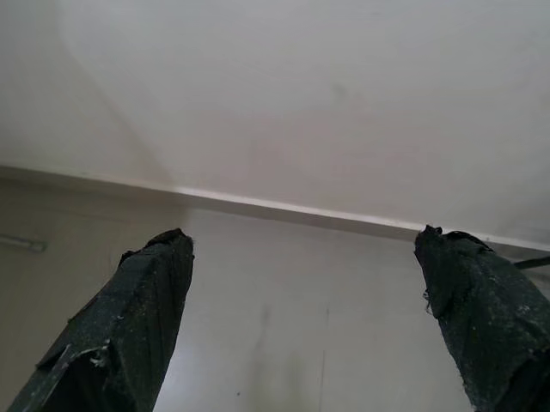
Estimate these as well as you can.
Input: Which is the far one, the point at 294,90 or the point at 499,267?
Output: Looks like the point at 294,90.
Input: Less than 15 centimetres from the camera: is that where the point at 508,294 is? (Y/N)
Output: Y
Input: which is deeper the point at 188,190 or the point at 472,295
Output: The point at 188,190.
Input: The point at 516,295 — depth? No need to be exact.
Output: About 7 centimetres from the camera.
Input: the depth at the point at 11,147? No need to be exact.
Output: 86 centimetres or so.
